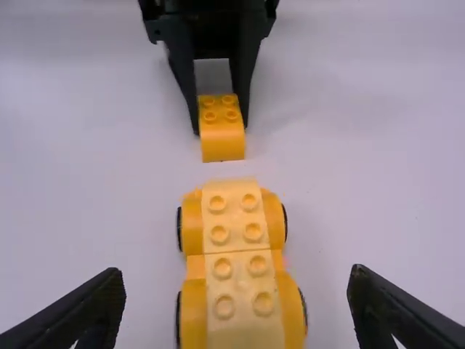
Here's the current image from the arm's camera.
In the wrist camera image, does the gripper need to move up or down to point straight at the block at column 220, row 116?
up
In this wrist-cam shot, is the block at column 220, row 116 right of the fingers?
no
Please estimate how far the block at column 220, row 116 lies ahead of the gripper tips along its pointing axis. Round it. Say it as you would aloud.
fourteen centimetres
